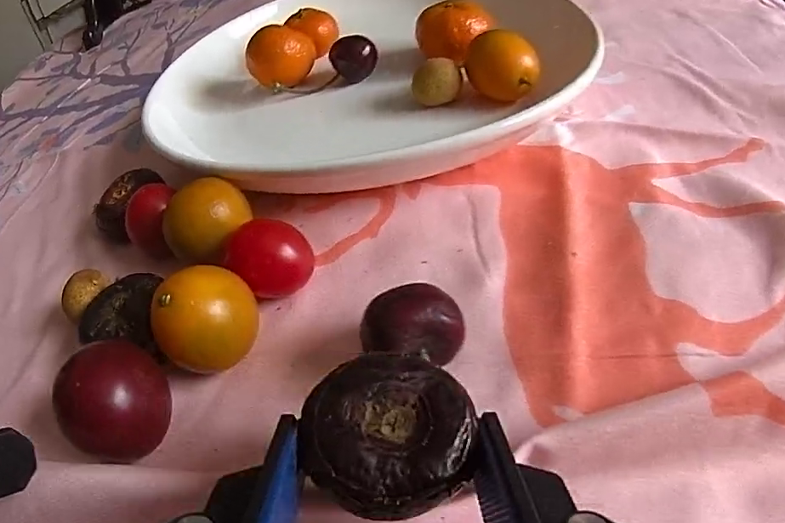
Q: Suppose a haze effect is added that grows stronger toward the top of the picture; which of the cherry at (354,59) or the dark wrinkled fruit at (392,448) looks hazier?
A: the dark wrinkled fruit
B: the cherry
A: B
Q: Scanning the photo from top to bottom, do you reach the cherry at (354,59) before the dark wrinkled fruit at (392,448)?
A: no
B: yes
A: B
